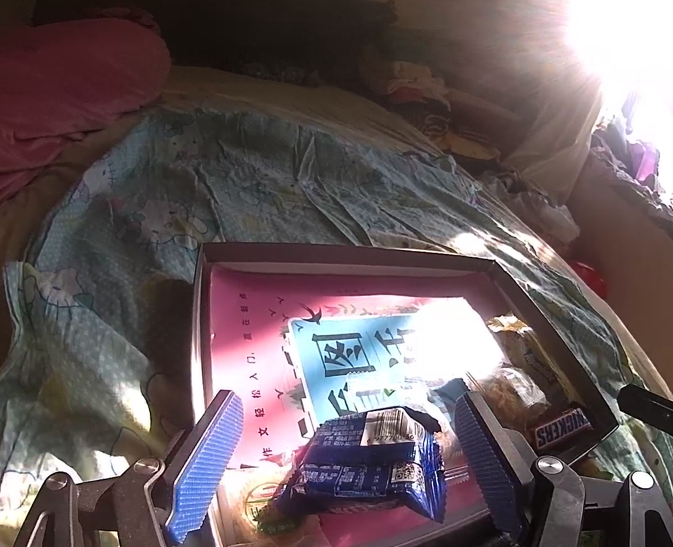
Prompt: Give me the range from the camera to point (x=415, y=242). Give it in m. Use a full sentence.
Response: In camera coordinates, point (x=415, y=242) has a depth of 0.396 metres.

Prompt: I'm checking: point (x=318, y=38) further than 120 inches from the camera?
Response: No.

